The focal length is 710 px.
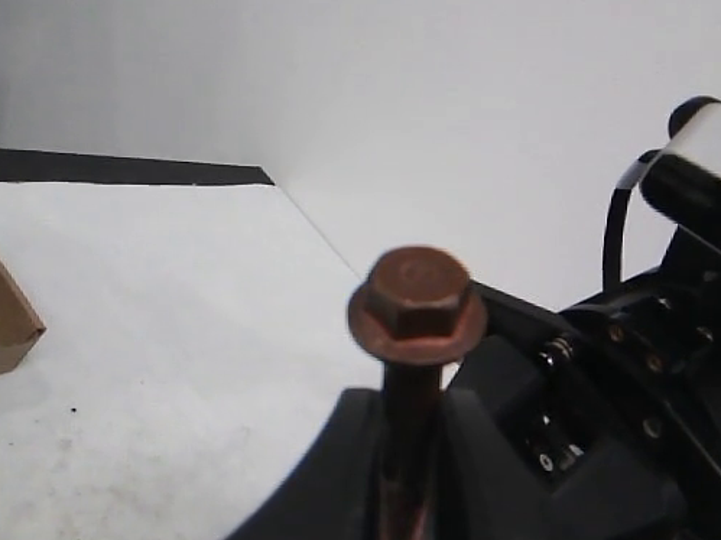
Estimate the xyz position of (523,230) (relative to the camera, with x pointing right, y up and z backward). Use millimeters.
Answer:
(182, 44, -785)

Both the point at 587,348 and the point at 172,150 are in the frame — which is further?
the point at 172,150

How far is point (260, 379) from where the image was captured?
0.65 metres

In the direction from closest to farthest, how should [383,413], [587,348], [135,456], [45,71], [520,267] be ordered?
[383,413] < [587,348] < [135,456] < [520,267] < [45,71]

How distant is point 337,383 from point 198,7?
589 mm

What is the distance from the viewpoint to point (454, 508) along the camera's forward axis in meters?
0.09

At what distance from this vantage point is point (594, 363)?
18.1 centimetres

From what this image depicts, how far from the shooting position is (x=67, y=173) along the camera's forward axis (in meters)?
0.69

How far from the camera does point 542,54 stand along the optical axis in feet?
2.42

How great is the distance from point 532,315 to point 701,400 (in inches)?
1.94

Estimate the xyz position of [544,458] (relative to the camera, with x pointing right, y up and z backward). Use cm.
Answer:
(4.9, -5.1, -19.1)

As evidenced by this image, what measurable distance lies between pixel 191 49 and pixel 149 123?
13.4 centimetres

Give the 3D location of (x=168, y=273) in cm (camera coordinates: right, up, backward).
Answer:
(-17.9, -0.3, -68.0)

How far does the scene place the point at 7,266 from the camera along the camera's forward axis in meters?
0.56

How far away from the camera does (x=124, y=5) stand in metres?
1.07

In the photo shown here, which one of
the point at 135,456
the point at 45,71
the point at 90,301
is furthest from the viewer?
the point at 45,71

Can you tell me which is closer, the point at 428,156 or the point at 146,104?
the point at 428,156

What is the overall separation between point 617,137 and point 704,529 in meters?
0.60

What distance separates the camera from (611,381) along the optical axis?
0.18m

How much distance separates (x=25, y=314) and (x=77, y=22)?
79.5cm

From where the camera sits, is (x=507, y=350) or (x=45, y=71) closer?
(x=507, y=350)

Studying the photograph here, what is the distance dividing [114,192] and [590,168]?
1.581 feet

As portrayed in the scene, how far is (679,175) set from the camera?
0.17 meters
